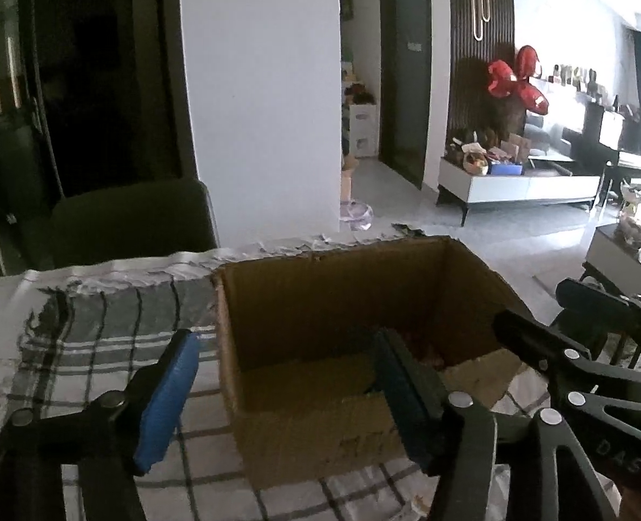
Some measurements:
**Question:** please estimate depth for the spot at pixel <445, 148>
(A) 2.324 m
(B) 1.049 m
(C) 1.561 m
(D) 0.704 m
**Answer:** (A)

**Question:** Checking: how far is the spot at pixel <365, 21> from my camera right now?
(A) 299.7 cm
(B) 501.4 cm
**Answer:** (A)

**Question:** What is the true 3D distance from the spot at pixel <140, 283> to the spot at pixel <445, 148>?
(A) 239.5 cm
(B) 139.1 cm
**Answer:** (A)

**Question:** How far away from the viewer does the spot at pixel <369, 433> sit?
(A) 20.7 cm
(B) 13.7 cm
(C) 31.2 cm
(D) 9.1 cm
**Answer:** (A)

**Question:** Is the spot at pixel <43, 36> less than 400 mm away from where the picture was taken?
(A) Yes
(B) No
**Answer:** (B)

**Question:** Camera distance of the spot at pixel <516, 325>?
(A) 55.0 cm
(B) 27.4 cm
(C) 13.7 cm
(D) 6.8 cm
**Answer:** (C)

